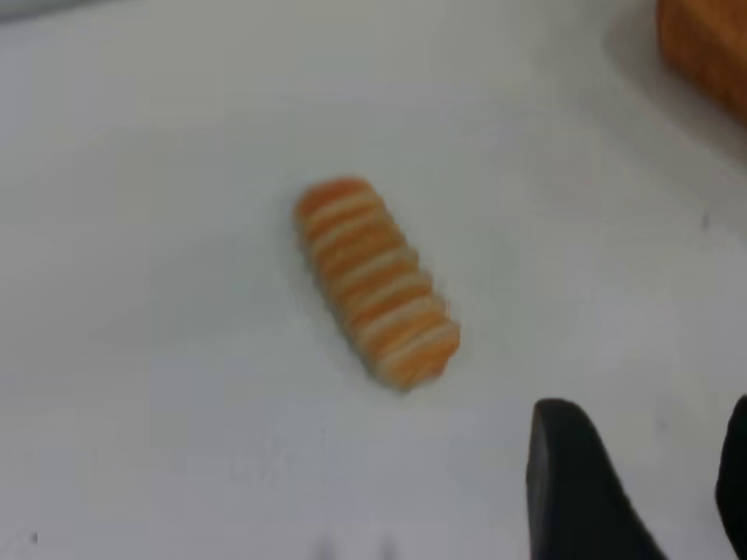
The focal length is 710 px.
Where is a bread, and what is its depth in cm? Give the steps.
Location: (398, 323)
Edge pixels: (319, 184), (430, 379)
Apparent span = sqrt((430 - 319)^2 + (379 - 184)^2) = 224 px
True span ≈ 14.6 cm
Distance = focal length * true span / apparent span = 710 * 14.6 / 224 = 46.3 cm
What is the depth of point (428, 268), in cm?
49.1
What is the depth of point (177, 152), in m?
0.512
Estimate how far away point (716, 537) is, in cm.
43.6
